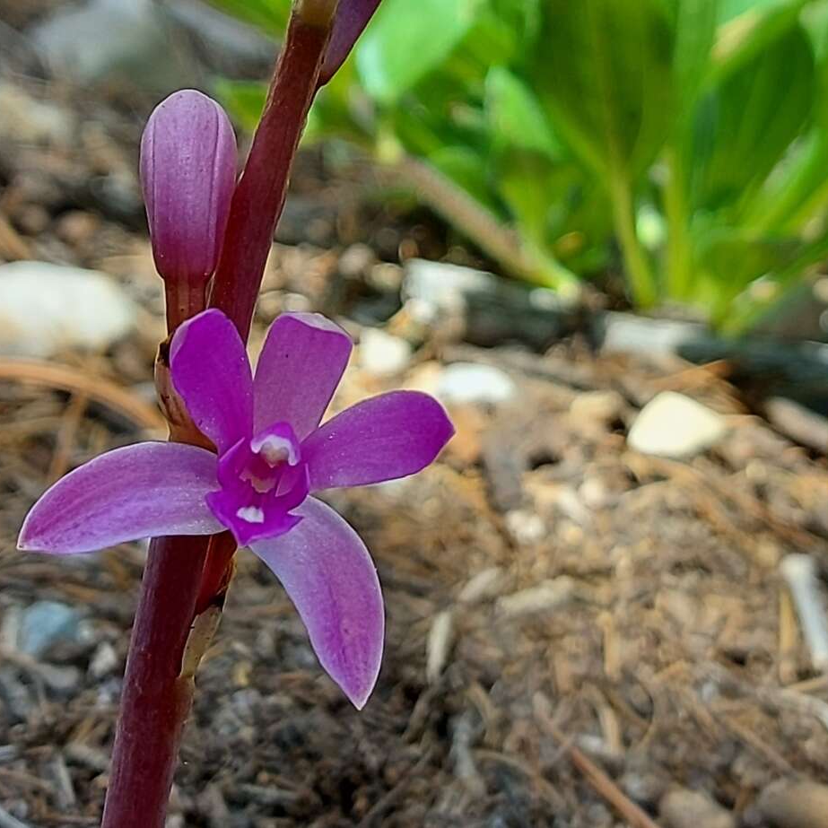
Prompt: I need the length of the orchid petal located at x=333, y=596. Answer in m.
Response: 0.018

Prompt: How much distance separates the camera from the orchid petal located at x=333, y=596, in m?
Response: 0.155

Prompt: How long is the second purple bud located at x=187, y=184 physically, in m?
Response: 0.017

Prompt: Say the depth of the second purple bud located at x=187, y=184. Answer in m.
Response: 0.154

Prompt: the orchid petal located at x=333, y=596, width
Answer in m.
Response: 0.008

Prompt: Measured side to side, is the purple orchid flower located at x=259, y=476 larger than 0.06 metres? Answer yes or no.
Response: No

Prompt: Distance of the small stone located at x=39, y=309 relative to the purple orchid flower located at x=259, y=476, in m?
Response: 0.149

